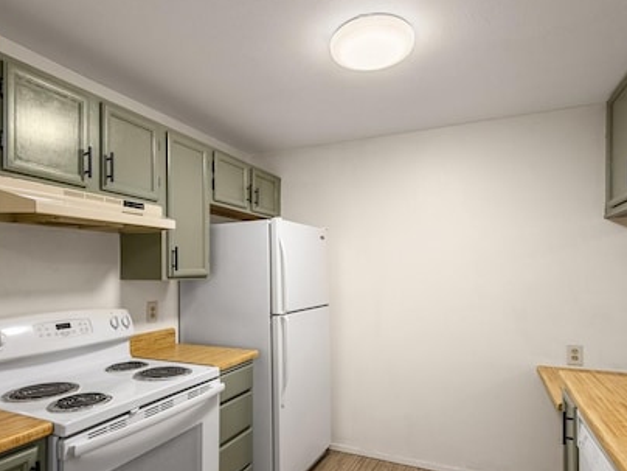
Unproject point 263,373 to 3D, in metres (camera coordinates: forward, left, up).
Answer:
(2.37, 0.30, -0.83)

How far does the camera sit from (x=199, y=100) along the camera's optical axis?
2476 mm

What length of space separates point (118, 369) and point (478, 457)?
2285 millimetres

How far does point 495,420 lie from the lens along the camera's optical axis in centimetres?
256

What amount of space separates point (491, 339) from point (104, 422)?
7.39 ft

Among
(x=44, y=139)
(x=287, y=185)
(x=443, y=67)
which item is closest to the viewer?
(x=44, y=139)

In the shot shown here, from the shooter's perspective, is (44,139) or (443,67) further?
(443,67)

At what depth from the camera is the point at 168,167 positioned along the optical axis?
227 centimetres

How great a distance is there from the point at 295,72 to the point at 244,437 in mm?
1987

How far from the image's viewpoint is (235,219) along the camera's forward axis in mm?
3180

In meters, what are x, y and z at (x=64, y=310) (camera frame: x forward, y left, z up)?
(1.97, 1.20, -0.37)

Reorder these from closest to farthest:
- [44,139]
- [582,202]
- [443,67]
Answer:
[44,139], [443,67], [582,202]

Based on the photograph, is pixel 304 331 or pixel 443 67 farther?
pixel 304 331

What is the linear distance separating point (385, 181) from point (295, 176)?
743mm

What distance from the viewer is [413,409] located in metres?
2.80

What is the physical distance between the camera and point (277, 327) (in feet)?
7.87

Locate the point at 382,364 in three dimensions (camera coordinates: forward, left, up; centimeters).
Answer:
(292, -50, -95)

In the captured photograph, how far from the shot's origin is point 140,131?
2.13 m

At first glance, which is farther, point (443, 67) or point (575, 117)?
point (575, 117)

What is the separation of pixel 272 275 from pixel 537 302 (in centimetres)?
166

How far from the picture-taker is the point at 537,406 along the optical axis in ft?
8.08

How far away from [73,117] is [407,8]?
1.44m

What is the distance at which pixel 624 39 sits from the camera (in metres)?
1.83
